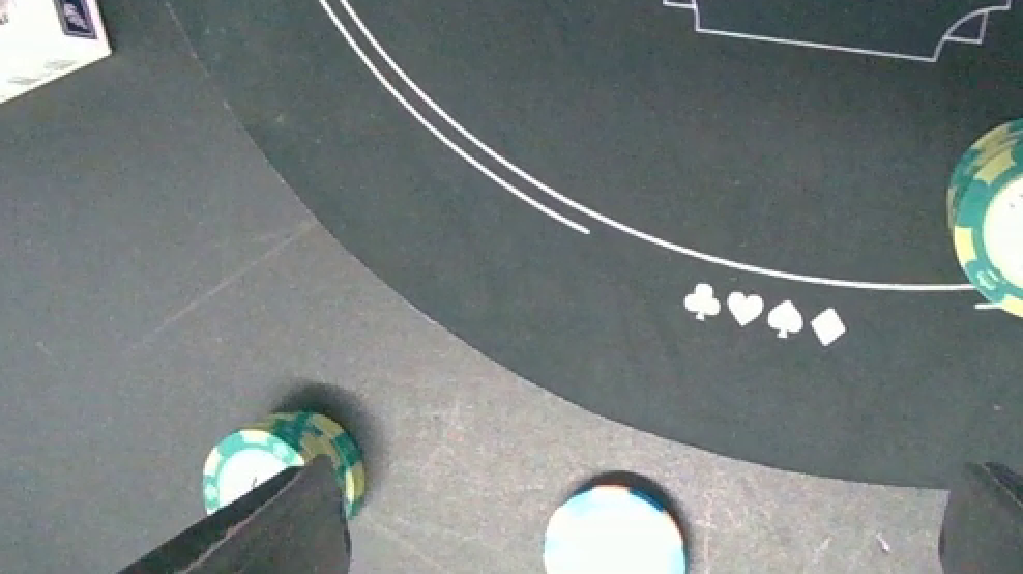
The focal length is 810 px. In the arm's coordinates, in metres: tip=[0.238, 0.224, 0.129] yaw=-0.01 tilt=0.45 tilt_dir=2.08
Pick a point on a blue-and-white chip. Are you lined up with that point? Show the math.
Blue-and-white chip: pixel (614, 554)
Where the gripper would land: (749, 324)
Gap right in the picture ≈ -0.036 m
Gap up in the picture ≈ -0.064 m
Picture right, in the arm's axes = (cos(yaw), sin(yaw)) = (cos(-0.01), sin(-0.01)) = (1.000, -0.010)
Picture up, in the arm's axes = (-sin(yaw), cos(yaw)) = (0.010, 1.000)
Move = gap right × picture right + gap up × picture up = -0.036 × (1.000, -0.010) + (-0.064) × (0.010, 1.000) = (-0.037, -0.064) m
Target = tip + move = (0.238, 0.224) + (-0.037, -0.064) = (0.201, 0.160) m
Distance to move = √((-0.037)² + (-0.064)²) = 0.074 m
Lined up (within 0.02 m)? 0.074 ≥ 0.02, so no
